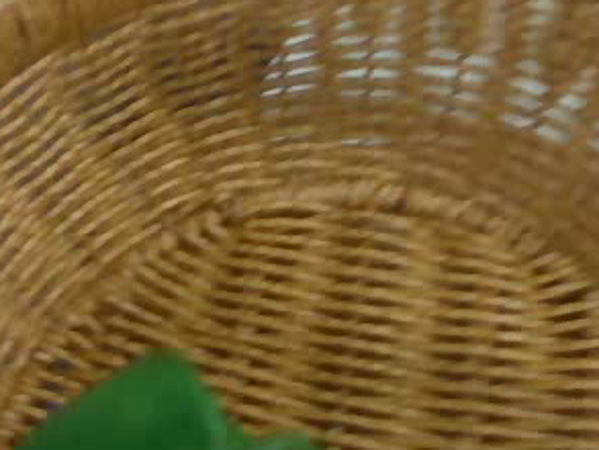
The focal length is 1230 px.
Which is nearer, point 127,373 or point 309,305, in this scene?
point 127,373

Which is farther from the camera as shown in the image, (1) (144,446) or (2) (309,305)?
(2) (309,305)

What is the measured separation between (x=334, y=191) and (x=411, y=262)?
29 mm

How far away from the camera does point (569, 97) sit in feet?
1.01

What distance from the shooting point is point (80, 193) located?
33.3 centimetres

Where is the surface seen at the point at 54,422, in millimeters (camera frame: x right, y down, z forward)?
(-50, 41, 249)

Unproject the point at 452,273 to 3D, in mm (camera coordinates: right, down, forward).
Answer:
(40, 13, 327)

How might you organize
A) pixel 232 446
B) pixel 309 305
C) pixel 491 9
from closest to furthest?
1. pixel 232 446
2. pixel 491 9
3. pixel 309 305

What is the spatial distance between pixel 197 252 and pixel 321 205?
0.04 metres

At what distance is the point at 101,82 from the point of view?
0.32 meters

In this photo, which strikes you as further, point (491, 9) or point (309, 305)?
point (309, 305)

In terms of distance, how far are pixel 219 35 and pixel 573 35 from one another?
3.41 inches

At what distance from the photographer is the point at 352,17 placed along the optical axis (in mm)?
317

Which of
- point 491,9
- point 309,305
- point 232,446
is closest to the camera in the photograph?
point 232,446

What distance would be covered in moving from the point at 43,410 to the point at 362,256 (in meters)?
0.10

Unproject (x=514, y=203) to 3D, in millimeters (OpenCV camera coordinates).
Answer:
(54, -5, 325)

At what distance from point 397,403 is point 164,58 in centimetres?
10.8

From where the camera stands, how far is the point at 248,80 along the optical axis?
332mm

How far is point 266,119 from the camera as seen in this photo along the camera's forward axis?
33.8 cm

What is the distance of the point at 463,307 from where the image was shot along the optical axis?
324 millimetres

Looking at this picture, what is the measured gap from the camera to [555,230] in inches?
12.64

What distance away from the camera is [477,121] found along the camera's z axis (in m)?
0.32
